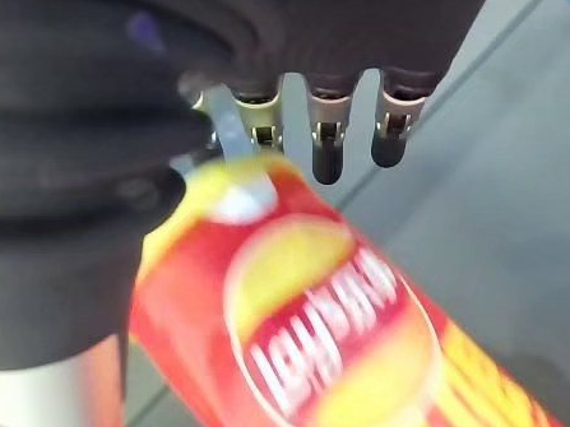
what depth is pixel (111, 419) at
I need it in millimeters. 88 millimeters
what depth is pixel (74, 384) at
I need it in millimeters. 73 millimeters
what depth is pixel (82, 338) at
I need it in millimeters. 69 millimeters
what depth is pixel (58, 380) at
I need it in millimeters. 71 millimeters
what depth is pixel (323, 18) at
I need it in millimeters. 68 millimeters
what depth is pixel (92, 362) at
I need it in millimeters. 74 millimeters
